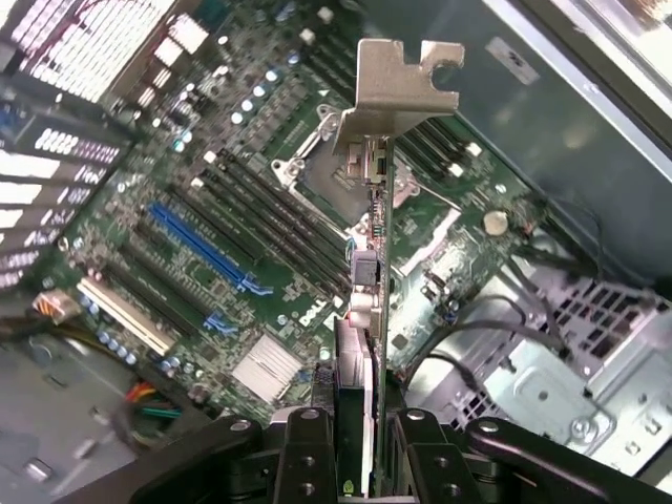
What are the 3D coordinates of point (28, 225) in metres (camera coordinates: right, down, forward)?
(-0.211, -0.022, 0.282)

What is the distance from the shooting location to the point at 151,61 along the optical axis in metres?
0.296

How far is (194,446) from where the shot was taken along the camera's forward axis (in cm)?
9.1

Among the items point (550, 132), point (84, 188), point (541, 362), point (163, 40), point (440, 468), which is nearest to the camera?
point (440, 468)

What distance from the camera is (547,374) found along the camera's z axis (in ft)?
0.864

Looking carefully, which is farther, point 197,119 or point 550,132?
point 197,119

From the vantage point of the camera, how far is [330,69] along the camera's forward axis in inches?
12.41

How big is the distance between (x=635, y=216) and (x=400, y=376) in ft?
0.652

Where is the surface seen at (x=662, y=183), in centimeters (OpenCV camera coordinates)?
(15.2, -3.4, 19.0)

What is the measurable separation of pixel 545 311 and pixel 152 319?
1.076ft

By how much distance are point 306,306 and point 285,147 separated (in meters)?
0.127

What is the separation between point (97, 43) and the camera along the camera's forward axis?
0.242 m

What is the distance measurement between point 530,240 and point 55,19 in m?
0.353

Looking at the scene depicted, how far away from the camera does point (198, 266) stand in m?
0.332

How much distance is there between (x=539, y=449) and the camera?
0.092 m

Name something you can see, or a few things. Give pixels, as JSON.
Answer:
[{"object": "gpu", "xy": [377, 264]}]

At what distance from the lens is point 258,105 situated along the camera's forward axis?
0.318 metres

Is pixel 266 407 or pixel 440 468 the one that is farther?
pixel 266 407
